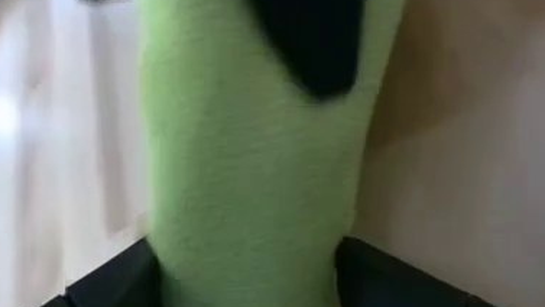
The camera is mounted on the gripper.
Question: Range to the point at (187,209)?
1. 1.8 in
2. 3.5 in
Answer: 2. 3.5 in

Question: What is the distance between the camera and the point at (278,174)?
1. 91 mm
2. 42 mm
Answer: 1. 91 mm

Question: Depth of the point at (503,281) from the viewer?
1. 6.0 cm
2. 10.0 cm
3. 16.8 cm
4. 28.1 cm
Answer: 2. 10.0 cm

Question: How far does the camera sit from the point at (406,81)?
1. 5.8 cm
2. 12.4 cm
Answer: 2. 12.4 cm

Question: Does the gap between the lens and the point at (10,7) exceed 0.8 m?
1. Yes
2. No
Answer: 2. No

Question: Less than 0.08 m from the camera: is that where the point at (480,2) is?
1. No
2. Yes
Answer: 1. No

